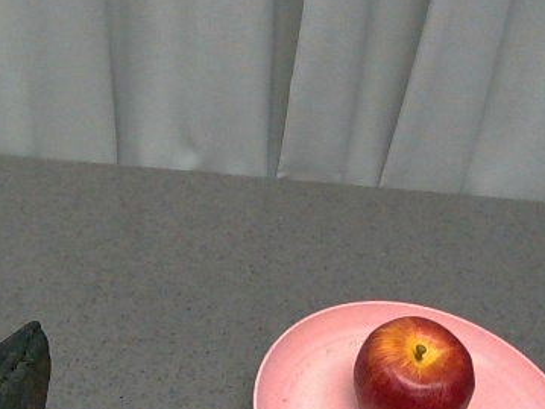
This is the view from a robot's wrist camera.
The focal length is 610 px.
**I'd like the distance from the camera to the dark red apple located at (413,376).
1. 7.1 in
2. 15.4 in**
2

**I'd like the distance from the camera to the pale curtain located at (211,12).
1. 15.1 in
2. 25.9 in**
2

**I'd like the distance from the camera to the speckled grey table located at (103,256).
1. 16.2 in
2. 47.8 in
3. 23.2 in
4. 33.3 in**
3

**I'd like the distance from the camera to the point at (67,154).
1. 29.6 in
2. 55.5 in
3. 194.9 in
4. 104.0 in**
1

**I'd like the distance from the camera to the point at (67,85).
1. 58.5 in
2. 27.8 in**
2

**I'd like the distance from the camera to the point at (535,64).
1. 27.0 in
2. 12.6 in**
1

